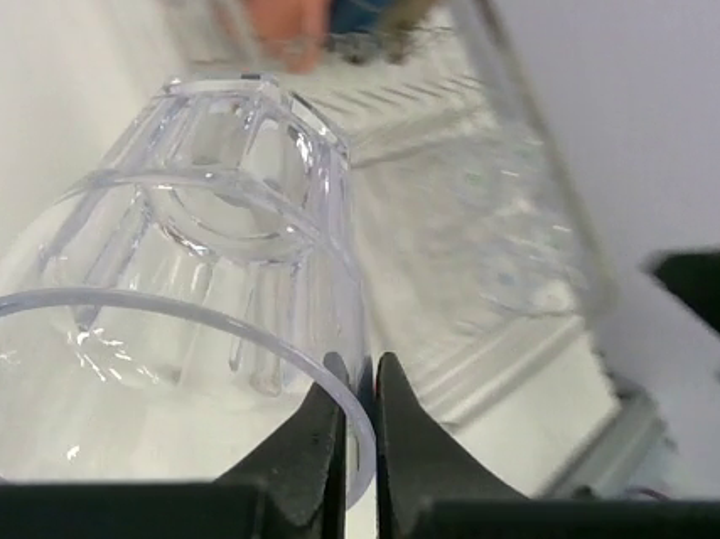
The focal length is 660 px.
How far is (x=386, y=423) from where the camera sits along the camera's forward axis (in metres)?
0.103

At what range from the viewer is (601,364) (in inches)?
31.15

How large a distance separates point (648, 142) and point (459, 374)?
353 mm

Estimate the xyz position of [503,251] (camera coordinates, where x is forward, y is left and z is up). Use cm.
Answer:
(58.6, -12.7, 1.6)

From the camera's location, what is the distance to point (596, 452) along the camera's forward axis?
28.43 inches

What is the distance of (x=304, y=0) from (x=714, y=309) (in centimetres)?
34.6

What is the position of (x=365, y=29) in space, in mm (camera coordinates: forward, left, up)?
(573, -4, 206)

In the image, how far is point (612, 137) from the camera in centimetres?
76.0

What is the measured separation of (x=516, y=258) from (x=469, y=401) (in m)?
0.144

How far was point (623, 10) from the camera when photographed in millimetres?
712

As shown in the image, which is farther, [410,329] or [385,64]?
[385,64]

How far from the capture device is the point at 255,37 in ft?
1.678

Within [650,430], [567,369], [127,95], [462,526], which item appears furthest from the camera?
[650,430]

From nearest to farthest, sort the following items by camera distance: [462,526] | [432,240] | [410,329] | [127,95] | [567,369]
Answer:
[462,526] < [127,95] < [410,329] < [432,240] < [567,369]

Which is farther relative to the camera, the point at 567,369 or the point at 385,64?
the point at 567,369

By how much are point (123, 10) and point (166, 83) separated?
0.062 m

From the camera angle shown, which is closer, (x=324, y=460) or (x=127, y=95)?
(x=324, y=460)

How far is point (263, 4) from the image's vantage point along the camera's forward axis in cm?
49.2

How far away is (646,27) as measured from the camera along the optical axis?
0.702 m

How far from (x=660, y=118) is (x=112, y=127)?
0.567 meters

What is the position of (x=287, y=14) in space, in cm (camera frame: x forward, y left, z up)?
(49.2, 5.3, 18.8)

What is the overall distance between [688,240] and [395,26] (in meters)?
0.407

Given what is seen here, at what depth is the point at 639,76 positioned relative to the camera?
72.1 cm
